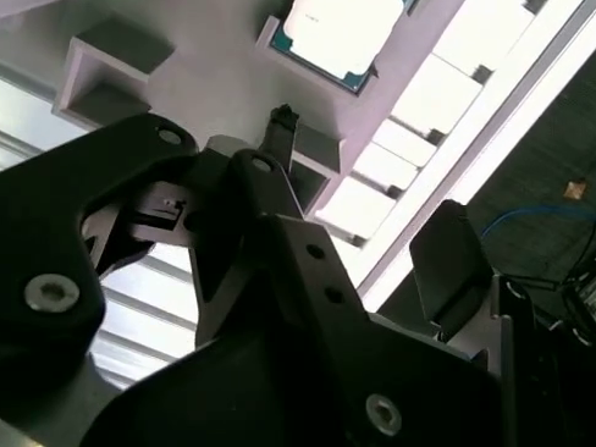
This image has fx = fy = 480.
Can you measure the surface at (277, 95) to the surface at (457, 148)?
A: 42.1 cm B: 20.8 cm C: 10.2 cm
=> C
What's the camera depth reading for the surface at (237, 353)?
A: 11.5 cm B: 7.3 cm
=> B
Distance from the surface at (28, 150) to the surface at (337, 227)?
A: 10.5 cm B: 6.1 cm C: 3.5 cm D: 18.2 cm
=> D
